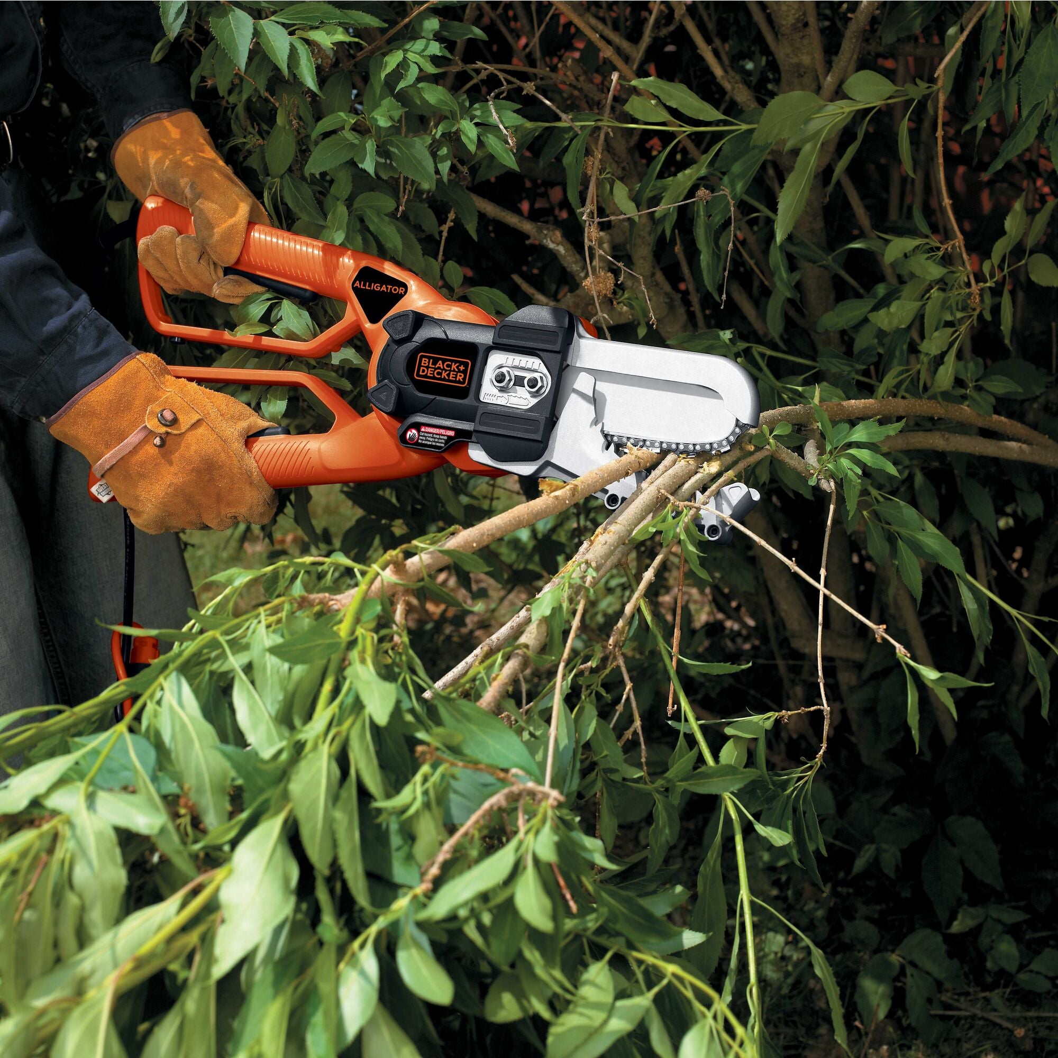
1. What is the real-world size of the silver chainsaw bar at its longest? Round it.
Approx. 0.2 m
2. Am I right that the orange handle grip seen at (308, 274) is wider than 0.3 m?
Nope
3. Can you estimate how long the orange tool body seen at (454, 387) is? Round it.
Approx. 0.5 m
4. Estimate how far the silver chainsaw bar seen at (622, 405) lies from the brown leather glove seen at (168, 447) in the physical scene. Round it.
Approx. 0.4 m
